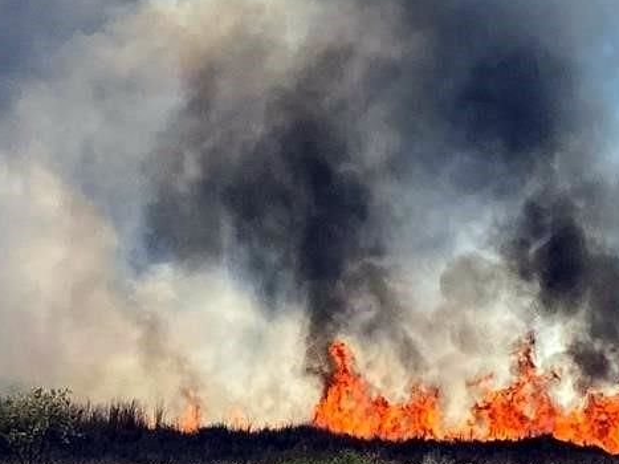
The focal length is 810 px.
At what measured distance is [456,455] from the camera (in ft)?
230

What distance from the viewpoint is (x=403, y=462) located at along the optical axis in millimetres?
66483

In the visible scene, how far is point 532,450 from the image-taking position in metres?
74.5

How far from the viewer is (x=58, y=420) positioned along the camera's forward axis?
4402cm

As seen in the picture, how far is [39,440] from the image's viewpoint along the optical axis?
44937 mm

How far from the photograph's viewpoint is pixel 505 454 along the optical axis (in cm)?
7083

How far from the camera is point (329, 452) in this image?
7526cm

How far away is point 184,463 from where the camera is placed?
69154 millimetres

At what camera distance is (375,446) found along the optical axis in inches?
3118
